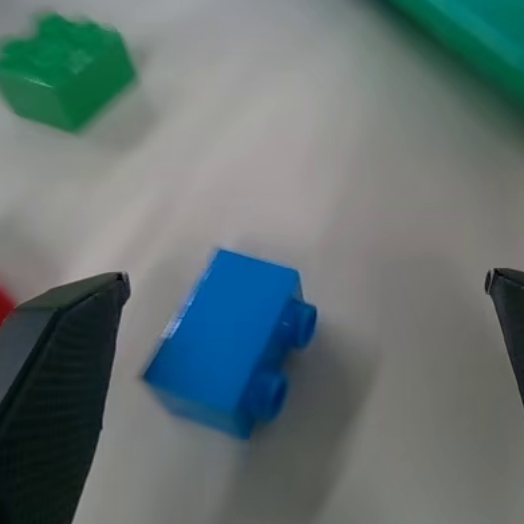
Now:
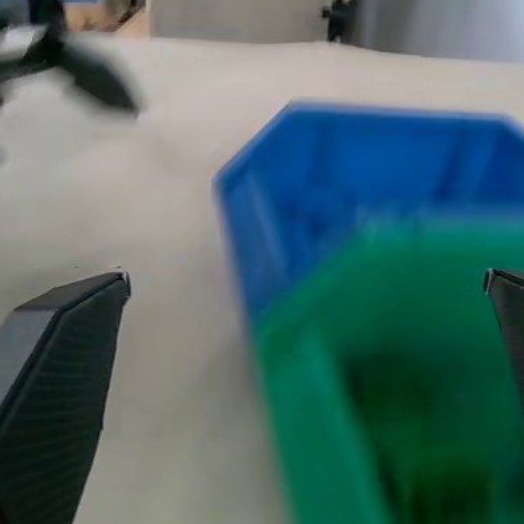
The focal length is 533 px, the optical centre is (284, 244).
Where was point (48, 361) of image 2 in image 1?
on the gripper
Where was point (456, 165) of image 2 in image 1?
out of view
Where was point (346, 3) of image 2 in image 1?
out of view
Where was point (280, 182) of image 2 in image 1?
out of view
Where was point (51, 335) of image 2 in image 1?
on the gripper
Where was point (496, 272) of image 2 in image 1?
on the gripper
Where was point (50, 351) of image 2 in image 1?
on the gripper
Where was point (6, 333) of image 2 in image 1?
on the gripper
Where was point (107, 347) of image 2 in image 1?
on the gripper
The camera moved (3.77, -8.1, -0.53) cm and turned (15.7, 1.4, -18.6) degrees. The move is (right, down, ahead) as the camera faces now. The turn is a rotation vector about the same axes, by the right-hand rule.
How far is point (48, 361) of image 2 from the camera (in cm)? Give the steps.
Match in image 1: it moves with the camera, so can't triangulate
Depth ≈ 6.8 cm
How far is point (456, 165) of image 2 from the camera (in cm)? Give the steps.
Match in image 1: out of view, so can't triangulate
Depth ≈ 33.3 cm
